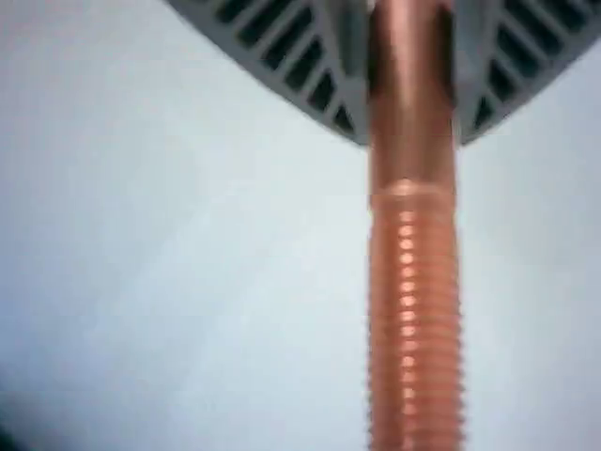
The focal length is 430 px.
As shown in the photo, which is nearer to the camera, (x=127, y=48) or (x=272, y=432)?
(x=127, y=48)

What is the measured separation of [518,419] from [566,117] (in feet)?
0.482

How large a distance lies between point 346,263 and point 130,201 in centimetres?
10.1

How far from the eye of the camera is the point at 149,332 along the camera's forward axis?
21.9cm

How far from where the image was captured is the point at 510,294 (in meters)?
0.189

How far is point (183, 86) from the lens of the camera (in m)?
0.172

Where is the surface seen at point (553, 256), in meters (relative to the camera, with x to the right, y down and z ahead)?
(0.110, 0.015, 0.180)

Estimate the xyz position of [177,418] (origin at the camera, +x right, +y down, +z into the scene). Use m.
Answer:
(-0.062, 0.110, 0.238)

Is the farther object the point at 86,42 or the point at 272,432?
the point at 272,432

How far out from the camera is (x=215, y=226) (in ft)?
0.636

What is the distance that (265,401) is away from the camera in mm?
227

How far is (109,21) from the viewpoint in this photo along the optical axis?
16.6 cm

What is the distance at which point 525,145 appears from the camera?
165mm

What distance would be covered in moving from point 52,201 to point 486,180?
19.1cm

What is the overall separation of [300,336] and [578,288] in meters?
0.124

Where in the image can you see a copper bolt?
[412,311]

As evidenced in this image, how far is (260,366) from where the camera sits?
219 mm
